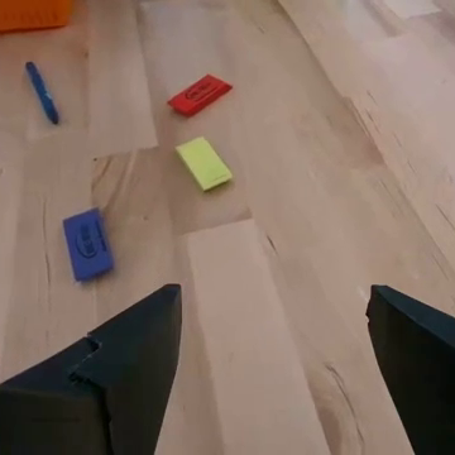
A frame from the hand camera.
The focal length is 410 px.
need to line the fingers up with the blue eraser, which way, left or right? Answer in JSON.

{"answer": "left"}

